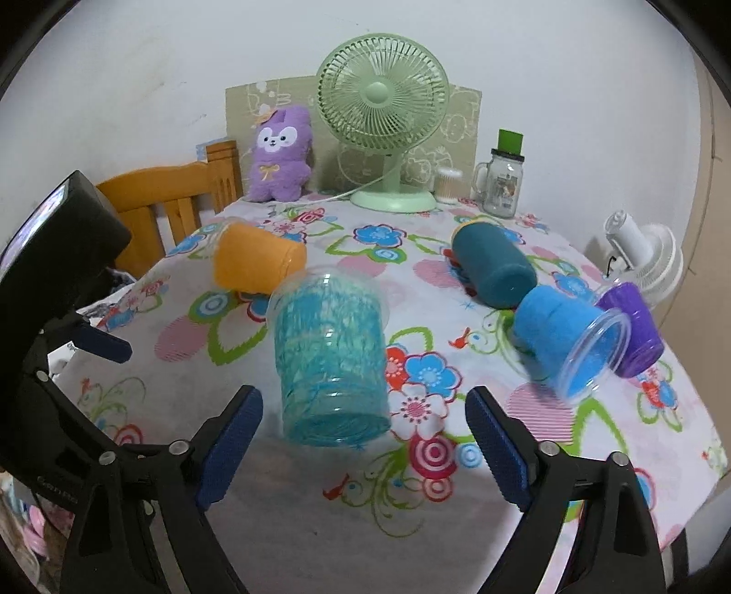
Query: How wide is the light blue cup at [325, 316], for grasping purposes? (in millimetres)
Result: 55 mm
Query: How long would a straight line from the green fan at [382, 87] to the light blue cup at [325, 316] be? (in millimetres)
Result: 383 mm
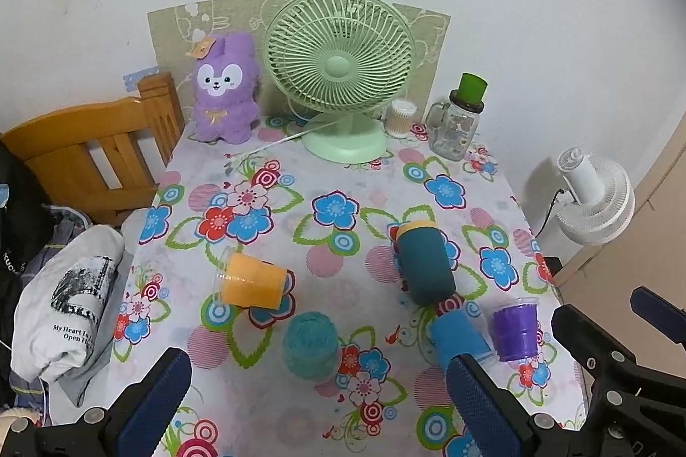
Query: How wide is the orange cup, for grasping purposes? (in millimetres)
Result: 82 mm
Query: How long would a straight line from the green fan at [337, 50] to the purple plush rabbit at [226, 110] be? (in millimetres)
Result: 270 mm
